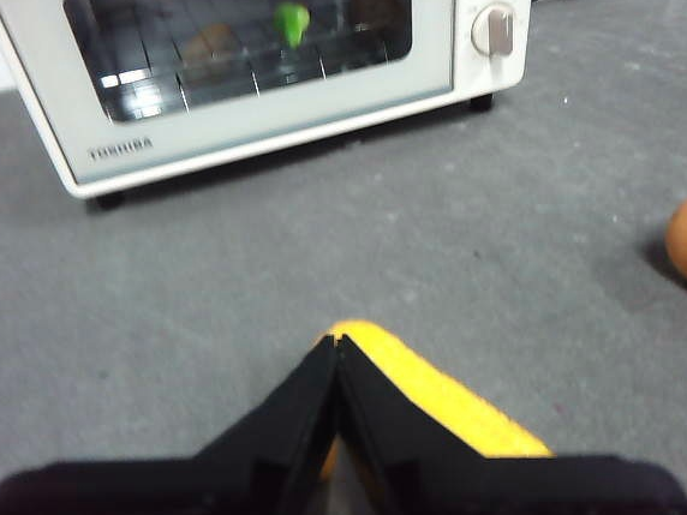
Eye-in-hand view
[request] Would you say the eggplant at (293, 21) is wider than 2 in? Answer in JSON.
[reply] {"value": false}
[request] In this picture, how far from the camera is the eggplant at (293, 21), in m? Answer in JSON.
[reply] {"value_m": 0.377}
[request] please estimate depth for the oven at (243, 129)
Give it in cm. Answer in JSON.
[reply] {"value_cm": 39.7}
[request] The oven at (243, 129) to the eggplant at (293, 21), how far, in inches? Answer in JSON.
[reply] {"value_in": 3.2}
